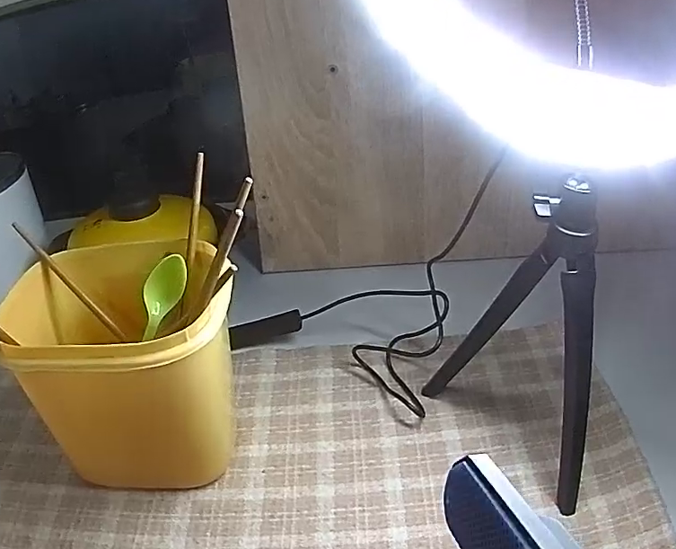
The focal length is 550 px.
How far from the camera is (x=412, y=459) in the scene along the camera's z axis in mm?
380

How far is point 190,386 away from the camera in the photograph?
0.981ft

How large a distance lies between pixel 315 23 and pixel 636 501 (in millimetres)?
479

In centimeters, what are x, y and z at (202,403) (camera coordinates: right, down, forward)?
(-7.9, 7.7, 31.4)

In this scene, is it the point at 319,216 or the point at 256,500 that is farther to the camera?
the point at 319,216

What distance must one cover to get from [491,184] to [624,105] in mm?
321

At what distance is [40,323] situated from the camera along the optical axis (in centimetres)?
33.8

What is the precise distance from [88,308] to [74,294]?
14 millimetres

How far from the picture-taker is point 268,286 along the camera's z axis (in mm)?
572

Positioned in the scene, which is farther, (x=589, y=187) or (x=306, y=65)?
(x=306, y=65)

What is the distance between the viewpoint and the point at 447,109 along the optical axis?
1.732ft

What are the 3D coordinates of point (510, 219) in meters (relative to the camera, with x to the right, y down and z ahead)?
(0.191, -0.059, 0.585)

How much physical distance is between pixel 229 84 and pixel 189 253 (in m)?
0.332

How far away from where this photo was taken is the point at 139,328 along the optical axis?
0.382m

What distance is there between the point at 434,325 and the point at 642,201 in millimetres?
317

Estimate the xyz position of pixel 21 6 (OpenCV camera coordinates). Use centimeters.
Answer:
(-34.2, -31.4, 50.0)

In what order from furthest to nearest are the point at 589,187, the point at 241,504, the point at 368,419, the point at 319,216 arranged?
the point at 319,216 > the point at 368,419 > the point at 241,504 > the point at 589,187

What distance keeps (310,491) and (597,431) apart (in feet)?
0.746

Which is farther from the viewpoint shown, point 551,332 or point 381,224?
point 381,224

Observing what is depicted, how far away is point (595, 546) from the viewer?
0.307 metres

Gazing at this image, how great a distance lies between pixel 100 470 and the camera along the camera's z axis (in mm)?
339

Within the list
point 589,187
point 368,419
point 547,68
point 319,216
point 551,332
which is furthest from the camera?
point 319,216

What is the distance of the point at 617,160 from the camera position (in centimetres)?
26.0
